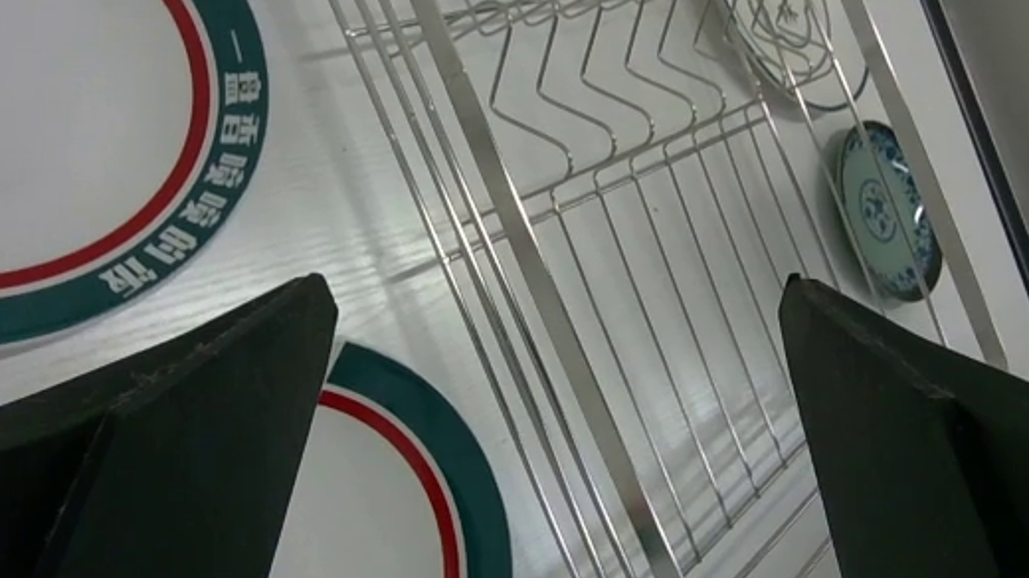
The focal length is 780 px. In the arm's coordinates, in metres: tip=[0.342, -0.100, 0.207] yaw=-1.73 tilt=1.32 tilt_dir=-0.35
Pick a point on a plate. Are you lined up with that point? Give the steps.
Plate: at (107, 72)
Spot straight below the gripper: (255, 407)
Error right in the image ≈ -0.074 m
Error up in the image ≈ 0.116 m
Image right, in the arm's axes = (cos(yaw), sin(yaw)) = (cos(-1.73), sin(-1.73)) = (-0.159, -0.987)
Image up, in the arm's axes = (-sin(yaw), cos(yaw)) = (0.987, -0.159)
Move = error right × image right + error up × image up = -0.074 × (-0.159, -0.987) + 0.116 × (0.987, -0.159) = (0.126, 0.055) m
New position = tip + move = (0.342, -0.100) + (0.126, 0.055) = (0.468, -0.045) m
Length of the move = √(0.126² + 0.055²) = 0.137 m
Lined up (within 0.02 m)? 0.137 ≥ 0.02, so no
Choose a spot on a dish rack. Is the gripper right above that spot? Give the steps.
Dish rack: at (622, 189)
Spot straight below the gripper: (255, 407)
Error right in the image ≈ 0.188 m
Error up in the image ≈ 0.139 m
Image right, in the arm's axes = (cos(yaw), sin(yaw)) = (cos(-1.73), sin(-1.73)) = (-0.159, -0.987)
Image up, in the arm's axes = (-sin(yaw), cos(yaw)) = (0.987, -0.159)
Move = error right × image right + error up × image up = 0.188 × (-0.159, -0.987) + 0.139 × (0.987, -0.159) = (0.107, -0.208) m
New position = tip + move = (0.342, -0.100) + (0.107, -0.208) = (0.449, -0.308) m
Length of the move = √(0.107² + (-0.208)²) = 0.234 m
Lined up (within 0.02 m)? 0.234 ≥ 0.02, so no
